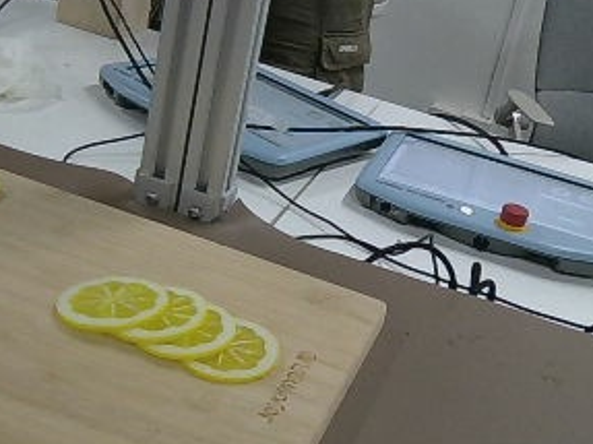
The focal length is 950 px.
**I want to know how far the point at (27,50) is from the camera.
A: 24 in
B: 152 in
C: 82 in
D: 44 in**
D

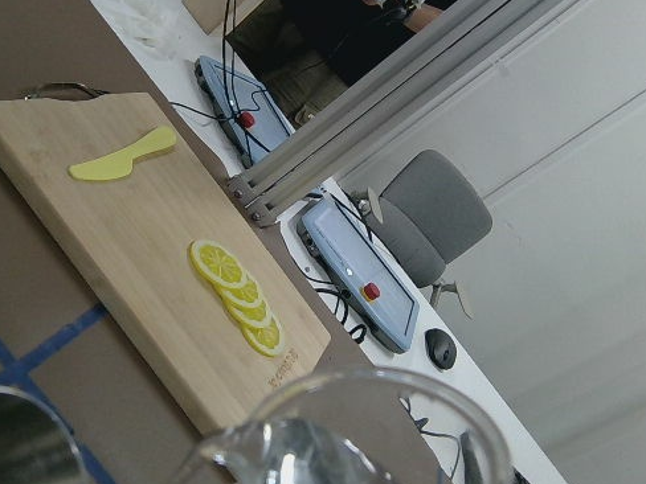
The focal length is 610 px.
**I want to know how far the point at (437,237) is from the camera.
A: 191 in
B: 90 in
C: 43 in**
B

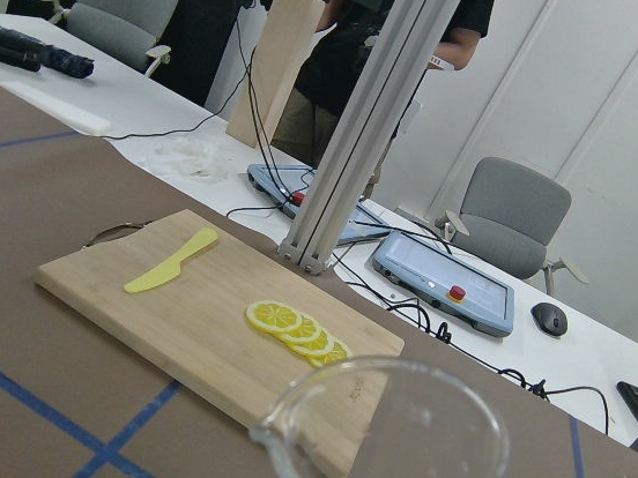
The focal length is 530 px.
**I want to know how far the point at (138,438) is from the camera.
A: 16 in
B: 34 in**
A

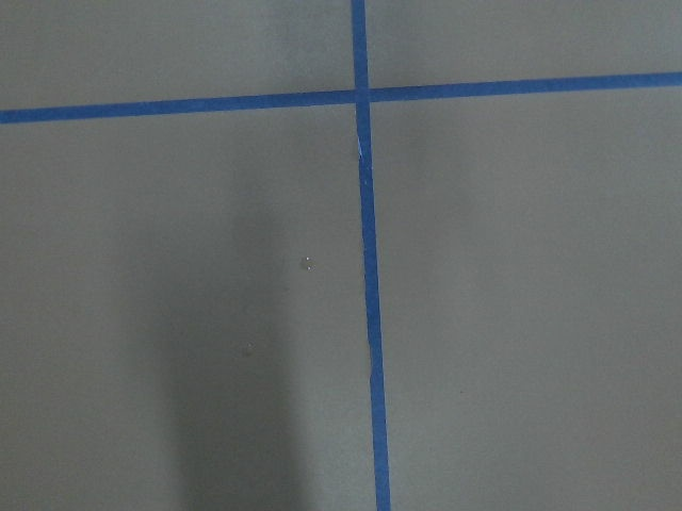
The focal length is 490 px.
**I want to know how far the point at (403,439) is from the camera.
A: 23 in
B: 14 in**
B

